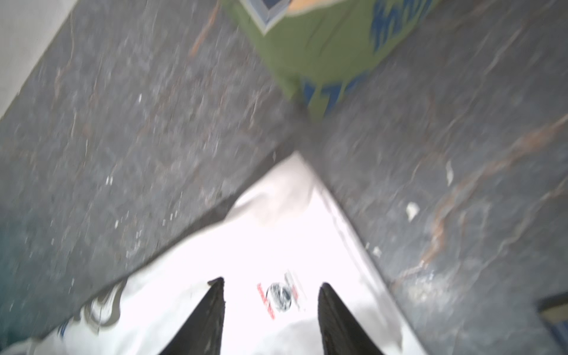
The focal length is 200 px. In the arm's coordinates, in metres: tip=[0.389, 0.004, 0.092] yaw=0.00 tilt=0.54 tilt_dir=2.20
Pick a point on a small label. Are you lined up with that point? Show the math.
Small label: pixel (278, 296)
Going straight down, the gripper lands at: (309, 238)
Gap right in the image ≈ -0.027 m
Gap up in the image ≈ -0.055 m
Image right, in the arm's axes = (cos(yaw), sin(yaw)) = (cos(0.00), sin(0.00)) = (1.000, 0.000)
Image up, in the arm's axes = (-sin(yaw), cos(yaw)) = (0.000, 1.000)
Move = gap right × image right + gap up × image up = -0.027 × (1.000, 0.000) + (-0.055) × (0.000, 1.000) = (-0.027, -0.055) m
Target = tip + move = (0.389, 0.004) + (-0.027, -0.055) = (0.362, -0.051) m
Length of the move = √((-0.027)² + (-0.055)²) = 0.061 m
Lined up (within 0.02 m)? 0.061 ≥ 0.02, so no
